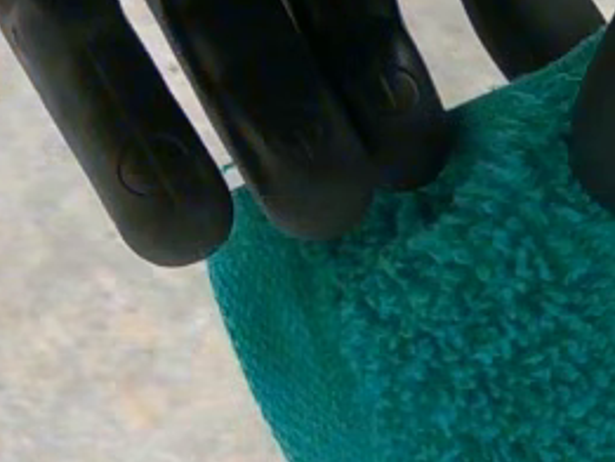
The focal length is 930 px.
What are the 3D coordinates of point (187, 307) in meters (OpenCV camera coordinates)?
(-0.085, 0.056, 0.683)

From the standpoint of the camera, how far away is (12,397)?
26.12 inches

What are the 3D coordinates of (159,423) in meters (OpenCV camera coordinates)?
(-0.105, 0.138, 0.679)

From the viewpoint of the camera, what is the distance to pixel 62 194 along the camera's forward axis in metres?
0.67

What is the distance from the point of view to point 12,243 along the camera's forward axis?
66.6cm

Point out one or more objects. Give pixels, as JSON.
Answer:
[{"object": "bunched towel", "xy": [559, 456]}]

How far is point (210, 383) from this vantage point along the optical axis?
68.5cm

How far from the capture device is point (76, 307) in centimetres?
67.1

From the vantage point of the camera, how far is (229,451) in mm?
686

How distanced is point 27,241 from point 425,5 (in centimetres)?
34.2

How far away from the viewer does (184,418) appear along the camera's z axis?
0.68m

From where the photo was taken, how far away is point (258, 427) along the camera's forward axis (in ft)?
2.26
